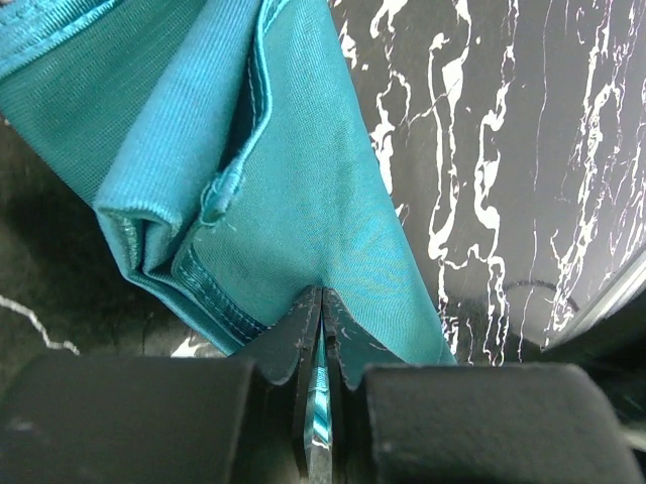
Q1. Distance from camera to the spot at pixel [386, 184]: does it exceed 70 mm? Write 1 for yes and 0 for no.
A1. 1

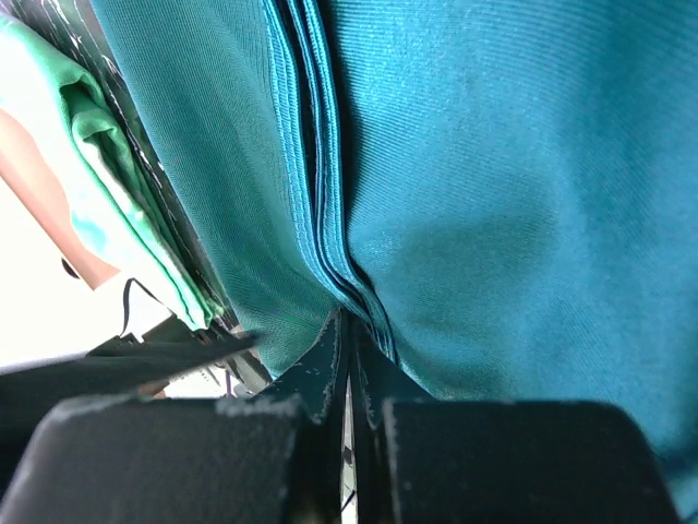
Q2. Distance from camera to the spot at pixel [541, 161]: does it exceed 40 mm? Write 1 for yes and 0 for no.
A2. 1

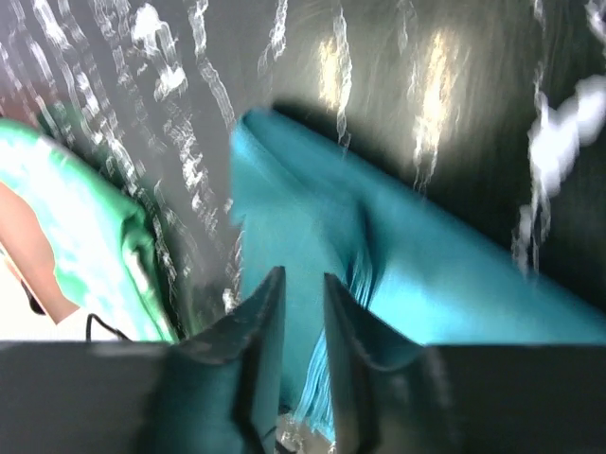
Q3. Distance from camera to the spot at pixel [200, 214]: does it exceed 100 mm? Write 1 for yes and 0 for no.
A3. 1

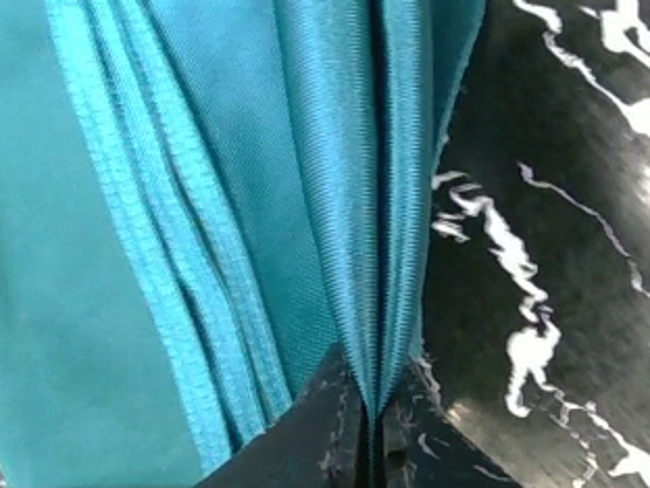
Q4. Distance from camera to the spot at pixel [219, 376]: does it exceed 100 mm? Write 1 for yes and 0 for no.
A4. 1

